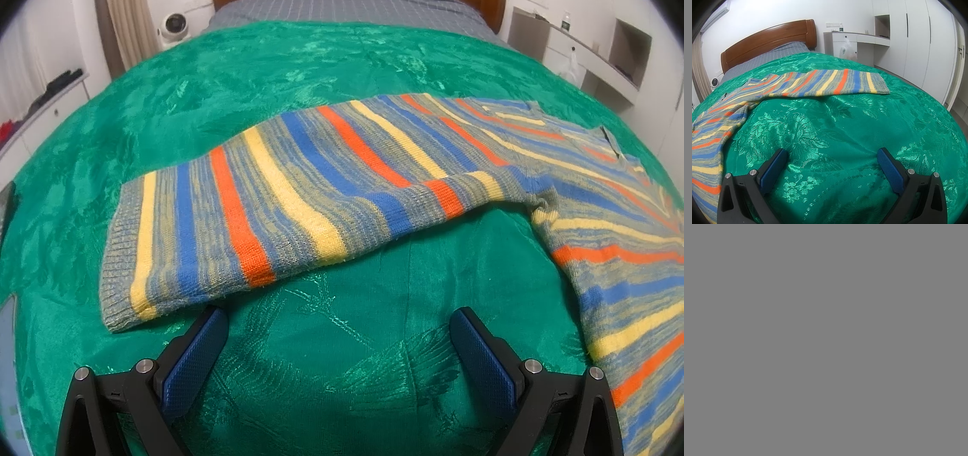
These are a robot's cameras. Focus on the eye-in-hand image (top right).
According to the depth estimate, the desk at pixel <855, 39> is 50.4 inches from the camera.
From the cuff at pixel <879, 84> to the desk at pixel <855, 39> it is 63.7 inches.
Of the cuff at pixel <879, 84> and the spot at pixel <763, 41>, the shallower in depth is the cuff at pixel <879, 84>.
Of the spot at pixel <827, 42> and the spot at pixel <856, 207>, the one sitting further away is the spot at pixel <827, 42>.
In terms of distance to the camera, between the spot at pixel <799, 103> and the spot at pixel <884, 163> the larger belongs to the spot at pixel <799, 103>.
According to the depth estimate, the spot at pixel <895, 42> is 51.8 inches from the camera.
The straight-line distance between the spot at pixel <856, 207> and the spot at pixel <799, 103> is 6.4 inches.
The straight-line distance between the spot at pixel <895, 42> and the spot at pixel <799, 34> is 67.4 inches.
